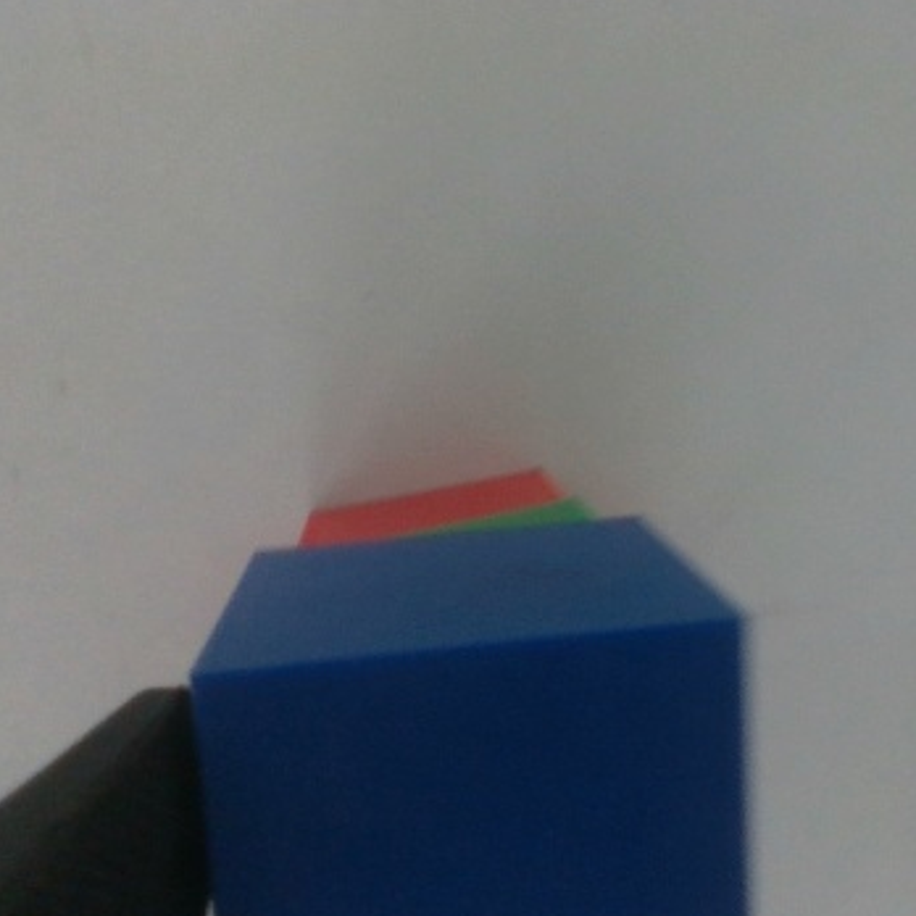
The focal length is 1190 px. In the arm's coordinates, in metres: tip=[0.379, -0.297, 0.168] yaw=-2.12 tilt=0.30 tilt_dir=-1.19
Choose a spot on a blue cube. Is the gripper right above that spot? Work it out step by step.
Blue cube: at (477, 738)
Where the gripper would land: (568, 748)
Offset right in the image: about -0.010 m
Offset up in the image: about 0.002 m
Image right, in the arm's axes = (cos(yaw), sin(yaw)) = (cos(-2.12), sin(-2.12)) = (-0.522, -0.853)
Image up, in the arm's axes = (-sin(yaw), cos(yaw)) = (0.853, -0.522)
Move = offset right * image right + offset up * image up = -0.010 * (-0.522, -0.853) + 0.002 * (0.853, -0.522) = (0.007, 0.007) m
Goal = tip + move = (0.379, -0.297) + (0.007, 0.007) = (0.386, -0.290) m
Distance to move = sqrt(0.007^2 + 0.007^2) = 0.010 m
Lined up (within 0.02 m)? 0.010 < 0.02, so yes
